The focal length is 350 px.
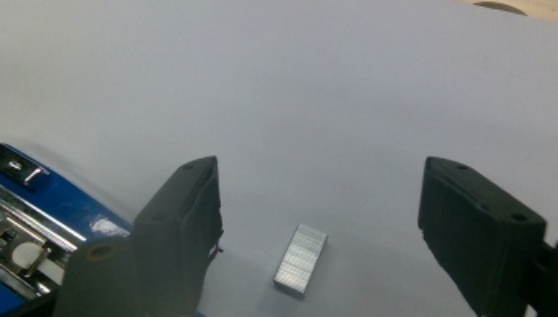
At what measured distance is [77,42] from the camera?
0.23 m

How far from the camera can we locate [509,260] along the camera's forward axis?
6.3 cm

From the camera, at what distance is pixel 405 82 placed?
18.5 centimetres

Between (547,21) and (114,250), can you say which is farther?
(547,21)

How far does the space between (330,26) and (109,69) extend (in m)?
0.14

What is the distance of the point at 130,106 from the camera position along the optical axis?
190mm

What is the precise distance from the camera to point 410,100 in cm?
17.8

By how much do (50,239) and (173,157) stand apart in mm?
64

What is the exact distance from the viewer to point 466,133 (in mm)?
164

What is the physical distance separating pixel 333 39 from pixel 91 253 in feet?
0.59

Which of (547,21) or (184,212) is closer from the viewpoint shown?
(184,212)

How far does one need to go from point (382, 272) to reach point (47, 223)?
0.12 m

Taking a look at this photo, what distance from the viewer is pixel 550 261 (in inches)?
2.36

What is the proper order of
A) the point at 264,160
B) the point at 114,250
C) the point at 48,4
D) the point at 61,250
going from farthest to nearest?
the point at 48,4 > the point at 264,160 > the point at 61,250 > the point at 114,250

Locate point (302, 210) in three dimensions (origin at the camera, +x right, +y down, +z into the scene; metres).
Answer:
(0.010, 0.022, 0.148)

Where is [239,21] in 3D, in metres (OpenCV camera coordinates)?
(-0.026, -0.088, 0.224)

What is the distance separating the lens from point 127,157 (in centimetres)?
17.1

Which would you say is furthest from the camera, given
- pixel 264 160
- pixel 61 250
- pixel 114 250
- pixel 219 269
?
pixel 264 160

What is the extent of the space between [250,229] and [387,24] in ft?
0.50

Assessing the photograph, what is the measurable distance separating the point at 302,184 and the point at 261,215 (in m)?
0.02

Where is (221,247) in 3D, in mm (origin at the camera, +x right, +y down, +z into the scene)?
(-23, 36, 142)

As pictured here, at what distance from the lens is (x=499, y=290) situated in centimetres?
6.4

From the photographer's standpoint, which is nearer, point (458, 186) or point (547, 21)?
point (458, 186)
